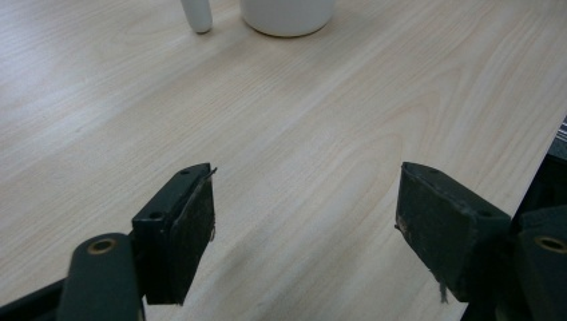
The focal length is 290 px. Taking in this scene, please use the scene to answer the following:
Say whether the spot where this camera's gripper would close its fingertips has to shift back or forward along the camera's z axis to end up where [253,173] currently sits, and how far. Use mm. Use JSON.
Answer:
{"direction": "forward", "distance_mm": 32}

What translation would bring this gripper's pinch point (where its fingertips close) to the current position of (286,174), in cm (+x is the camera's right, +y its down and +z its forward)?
(-0.8, 0.1, 3.1)

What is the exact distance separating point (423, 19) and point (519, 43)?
69 mm

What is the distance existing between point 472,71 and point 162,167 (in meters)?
0.201

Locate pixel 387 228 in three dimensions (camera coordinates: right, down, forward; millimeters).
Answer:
(46, 30, 128)

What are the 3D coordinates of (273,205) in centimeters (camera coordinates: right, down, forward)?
(-0.4, 2.1, 13.4)

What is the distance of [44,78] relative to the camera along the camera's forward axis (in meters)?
0.183

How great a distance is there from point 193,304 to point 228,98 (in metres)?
0.112

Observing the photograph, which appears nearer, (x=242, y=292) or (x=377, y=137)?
(x=242, y=292)

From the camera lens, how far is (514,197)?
0.136m

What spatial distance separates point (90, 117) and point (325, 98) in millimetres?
137

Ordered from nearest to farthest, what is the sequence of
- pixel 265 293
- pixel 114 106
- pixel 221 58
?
pixel 265 293, pixel 114 106, pixel 221 58

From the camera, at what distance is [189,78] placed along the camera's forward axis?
0.184 m

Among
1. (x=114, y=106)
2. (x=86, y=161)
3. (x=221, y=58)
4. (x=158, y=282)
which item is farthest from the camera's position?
(x=221, y=58)

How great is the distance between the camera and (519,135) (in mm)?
158

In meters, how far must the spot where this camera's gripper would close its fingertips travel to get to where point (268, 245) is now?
0.036

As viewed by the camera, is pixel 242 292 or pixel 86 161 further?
pixel 86 161

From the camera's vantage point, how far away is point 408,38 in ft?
0.689

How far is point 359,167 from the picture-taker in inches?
5.74

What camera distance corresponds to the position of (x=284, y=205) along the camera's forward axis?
0.134m

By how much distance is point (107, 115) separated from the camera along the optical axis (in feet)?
0.543

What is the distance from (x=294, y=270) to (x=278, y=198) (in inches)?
1.32

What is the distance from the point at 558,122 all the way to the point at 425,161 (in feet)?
0.289

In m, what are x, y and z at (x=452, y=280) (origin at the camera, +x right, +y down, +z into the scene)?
(0.043, 0.030, 0.072)

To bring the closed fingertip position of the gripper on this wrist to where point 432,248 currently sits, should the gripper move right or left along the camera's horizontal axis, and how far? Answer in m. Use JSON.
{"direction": "right", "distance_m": 0.031}

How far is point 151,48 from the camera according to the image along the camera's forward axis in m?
0.202

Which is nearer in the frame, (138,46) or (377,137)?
(377,137)
